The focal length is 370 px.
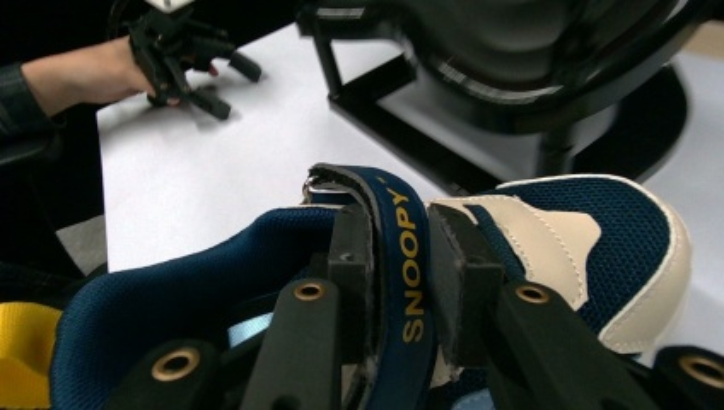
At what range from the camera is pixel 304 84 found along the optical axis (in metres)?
0.44

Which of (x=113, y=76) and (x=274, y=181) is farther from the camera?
(x=113, y=76)

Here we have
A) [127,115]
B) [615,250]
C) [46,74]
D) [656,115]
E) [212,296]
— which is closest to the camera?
[615,250]

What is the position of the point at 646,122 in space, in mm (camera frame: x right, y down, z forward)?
(201, -58, 259)

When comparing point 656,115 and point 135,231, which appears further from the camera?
point 135,231

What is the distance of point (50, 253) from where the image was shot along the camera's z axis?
50.3cm

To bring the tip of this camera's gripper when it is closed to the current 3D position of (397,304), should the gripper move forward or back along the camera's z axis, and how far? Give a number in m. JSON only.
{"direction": "back", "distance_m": 0.026}

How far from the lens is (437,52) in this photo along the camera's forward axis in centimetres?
18.5

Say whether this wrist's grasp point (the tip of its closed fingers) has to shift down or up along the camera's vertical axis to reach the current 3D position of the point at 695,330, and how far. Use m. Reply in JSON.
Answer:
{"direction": "down", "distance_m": 0.053}

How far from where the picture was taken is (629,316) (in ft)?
0.30

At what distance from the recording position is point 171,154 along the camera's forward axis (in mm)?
401

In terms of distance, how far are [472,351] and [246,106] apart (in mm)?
419

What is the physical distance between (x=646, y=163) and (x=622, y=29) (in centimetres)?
13.4

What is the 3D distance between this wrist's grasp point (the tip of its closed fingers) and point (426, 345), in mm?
36

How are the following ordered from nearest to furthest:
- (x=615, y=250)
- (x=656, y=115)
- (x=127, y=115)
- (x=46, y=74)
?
(x=615, y=250)
(x=656, y=115)
(x=46, y=74)
(x=127, y=115)

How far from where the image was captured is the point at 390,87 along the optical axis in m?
0.38

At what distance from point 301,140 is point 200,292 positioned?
26.0cm

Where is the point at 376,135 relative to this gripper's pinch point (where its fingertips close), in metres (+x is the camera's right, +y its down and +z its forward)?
(0.004, -0.066, 0.209)

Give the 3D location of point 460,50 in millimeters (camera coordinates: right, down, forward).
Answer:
(49, -77, 185)

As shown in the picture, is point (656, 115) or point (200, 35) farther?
point (200, 35)

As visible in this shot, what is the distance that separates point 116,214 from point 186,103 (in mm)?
194

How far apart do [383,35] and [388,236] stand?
189 mm

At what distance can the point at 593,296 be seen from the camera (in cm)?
9.3

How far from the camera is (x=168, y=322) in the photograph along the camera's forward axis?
4.19 inches

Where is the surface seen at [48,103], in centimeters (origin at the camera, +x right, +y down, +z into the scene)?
(-34.1, -11.0, 40.2)

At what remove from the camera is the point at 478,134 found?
305mm

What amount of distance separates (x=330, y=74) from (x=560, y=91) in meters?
0.26
